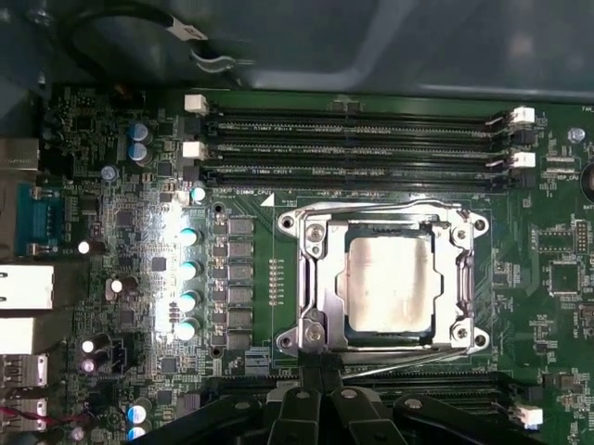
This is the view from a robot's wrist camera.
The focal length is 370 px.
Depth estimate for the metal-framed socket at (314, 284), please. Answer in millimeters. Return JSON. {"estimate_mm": 170}
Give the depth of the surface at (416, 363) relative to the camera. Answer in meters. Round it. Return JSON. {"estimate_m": 0.18}
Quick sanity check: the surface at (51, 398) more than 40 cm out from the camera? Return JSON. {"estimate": false}
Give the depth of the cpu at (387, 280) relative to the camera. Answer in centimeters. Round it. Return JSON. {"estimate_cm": 17}
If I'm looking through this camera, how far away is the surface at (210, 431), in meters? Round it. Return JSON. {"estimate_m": 0.10}
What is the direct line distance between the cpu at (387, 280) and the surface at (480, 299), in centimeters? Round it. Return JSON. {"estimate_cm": 5}
